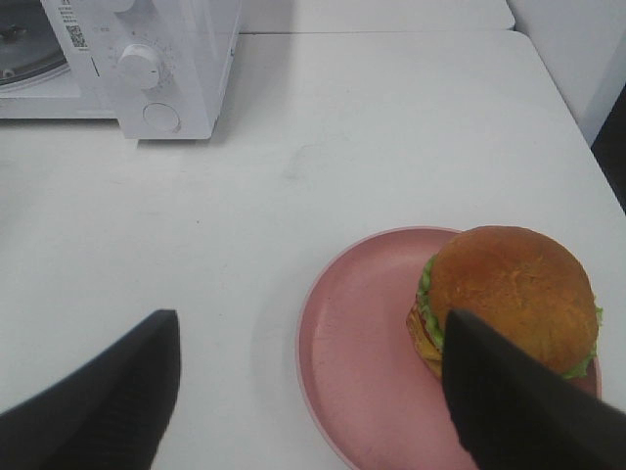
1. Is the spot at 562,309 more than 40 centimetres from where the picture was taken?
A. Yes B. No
B.
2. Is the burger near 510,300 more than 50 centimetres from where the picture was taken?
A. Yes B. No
B.
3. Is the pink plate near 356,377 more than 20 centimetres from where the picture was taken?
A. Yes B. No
A.
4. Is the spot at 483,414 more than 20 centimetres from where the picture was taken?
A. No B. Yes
A.
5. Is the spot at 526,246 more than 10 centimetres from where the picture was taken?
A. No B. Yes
B.
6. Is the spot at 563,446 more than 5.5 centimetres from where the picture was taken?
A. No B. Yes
B.
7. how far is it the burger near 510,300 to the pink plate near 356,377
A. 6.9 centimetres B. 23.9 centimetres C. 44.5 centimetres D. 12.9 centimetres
D.
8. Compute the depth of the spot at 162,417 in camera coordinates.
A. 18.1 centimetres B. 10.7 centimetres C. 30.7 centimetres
B.
